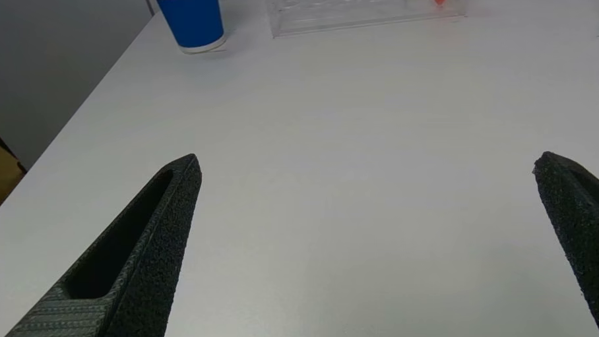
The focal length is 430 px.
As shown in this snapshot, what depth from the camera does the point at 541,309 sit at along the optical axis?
209 millimetres

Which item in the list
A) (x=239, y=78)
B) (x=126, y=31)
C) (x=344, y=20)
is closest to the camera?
(x=239, y=78)

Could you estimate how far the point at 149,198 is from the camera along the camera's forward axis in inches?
4.06

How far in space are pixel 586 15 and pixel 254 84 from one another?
38.1cm

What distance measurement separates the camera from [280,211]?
30.0 centimetres

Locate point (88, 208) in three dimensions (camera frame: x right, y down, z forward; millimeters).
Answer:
(-160, 31, 338)

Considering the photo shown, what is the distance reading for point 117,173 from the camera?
36.7 centimetres

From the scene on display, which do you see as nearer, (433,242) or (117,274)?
(117,274)

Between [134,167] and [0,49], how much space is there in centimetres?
66.2

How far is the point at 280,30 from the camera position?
54.6 cm

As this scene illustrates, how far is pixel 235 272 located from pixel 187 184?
0.540 ft

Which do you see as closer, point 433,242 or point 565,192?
point 565,192

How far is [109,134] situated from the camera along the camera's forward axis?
0.420 m

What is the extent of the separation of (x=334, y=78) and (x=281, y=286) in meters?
0.246

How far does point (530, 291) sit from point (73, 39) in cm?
85.2

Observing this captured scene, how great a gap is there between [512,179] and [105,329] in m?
0.277

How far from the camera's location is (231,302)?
0.819 ft

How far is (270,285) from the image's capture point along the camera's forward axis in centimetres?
25.4

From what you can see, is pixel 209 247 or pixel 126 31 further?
pixel 126 31

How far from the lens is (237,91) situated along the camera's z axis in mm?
445

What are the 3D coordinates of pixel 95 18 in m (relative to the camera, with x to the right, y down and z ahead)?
(-0.352, -0.260, 0.777)

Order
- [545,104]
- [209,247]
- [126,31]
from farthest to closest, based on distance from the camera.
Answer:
[126,31], [545,104], [209,247]

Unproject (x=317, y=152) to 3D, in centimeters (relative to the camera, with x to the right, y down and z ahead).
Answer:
(1.6, -1.3, 34.4)
